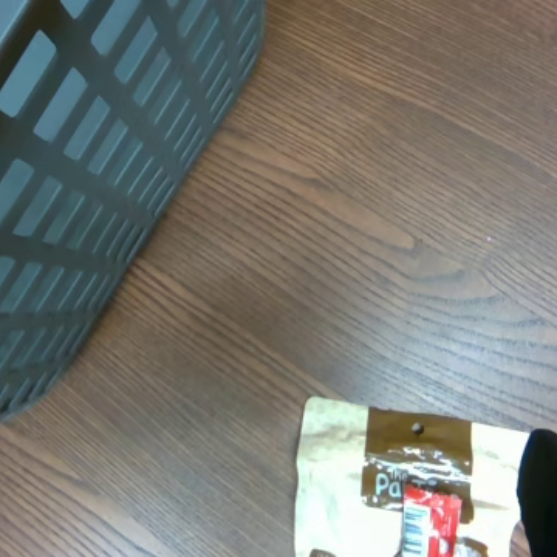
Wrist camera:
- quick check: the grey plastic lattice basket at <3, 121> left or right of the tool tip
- Left.
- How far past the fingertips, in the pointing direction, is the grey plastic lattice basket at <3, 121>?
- Roughly 8.5 centimeters.
